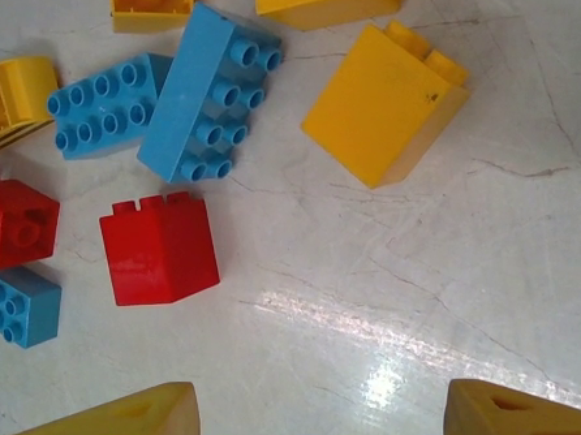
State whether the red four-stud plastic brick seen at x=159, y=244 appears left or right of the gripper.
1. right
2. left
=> 2
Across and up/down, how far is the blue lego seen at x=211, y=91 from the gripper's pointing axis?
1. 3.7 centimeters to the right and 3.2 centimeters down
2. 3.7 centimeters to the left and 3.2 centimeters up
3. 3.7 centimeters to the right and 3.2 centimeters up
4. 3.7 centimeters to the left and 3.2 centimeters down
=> 2
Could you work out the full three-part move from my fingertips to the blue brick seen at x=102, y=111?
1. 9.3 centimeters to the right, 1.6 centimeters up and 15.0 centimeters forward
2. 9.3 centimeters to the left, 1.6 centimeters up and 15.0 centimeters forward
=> 2
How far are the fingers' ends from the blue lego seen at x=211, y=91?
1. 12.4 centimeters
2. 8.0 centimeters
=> 1
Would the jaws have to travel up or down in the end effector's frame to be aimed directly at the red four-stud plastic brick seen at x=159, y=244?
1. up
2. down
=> 2
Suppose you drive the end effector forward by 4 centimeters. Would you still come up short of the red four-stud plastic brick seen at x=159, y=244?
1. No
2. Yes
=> 2
